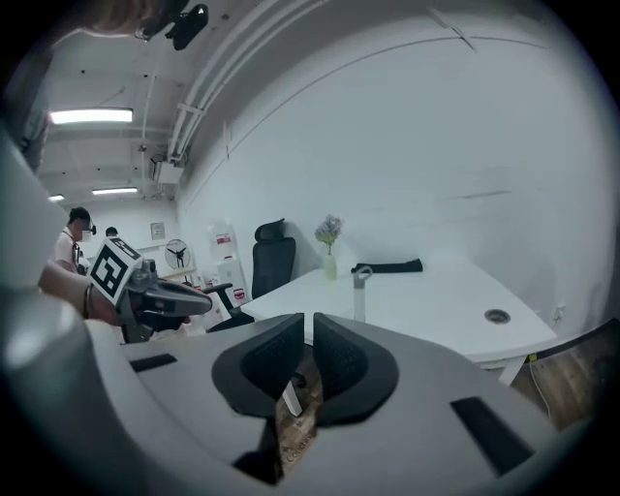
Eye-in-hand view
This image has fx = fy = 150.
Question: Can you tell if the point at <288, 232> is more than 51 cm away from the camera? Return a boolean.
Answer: true

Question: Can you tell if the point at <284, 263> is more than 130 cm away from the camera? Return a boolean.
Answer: false

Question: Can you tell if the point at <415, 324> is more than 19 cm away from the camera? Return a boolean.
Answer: true

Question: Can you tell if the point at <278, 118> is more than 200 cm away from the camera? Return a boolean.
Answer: false

